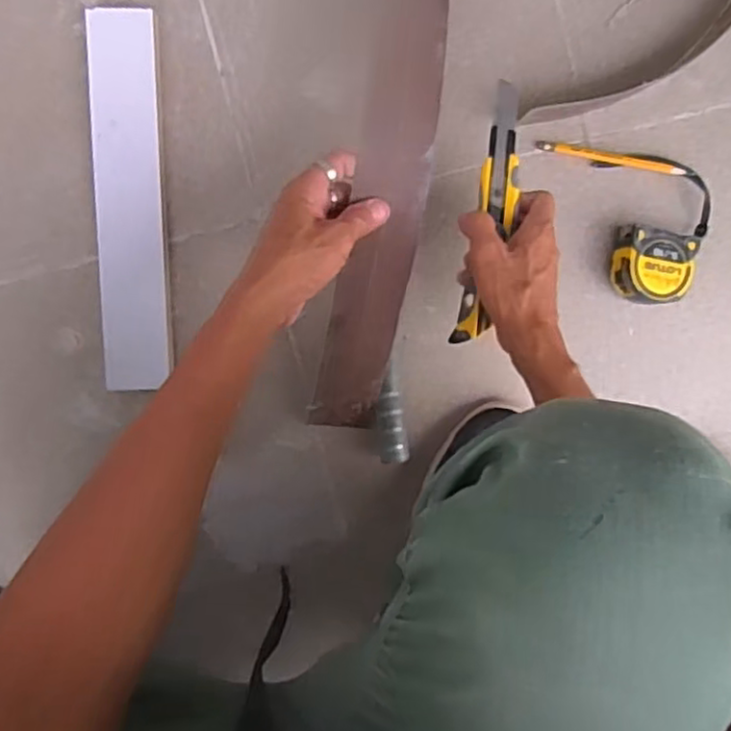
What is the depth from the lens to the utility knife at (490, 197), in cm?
53.5
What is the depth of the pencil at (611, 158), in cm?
61.2
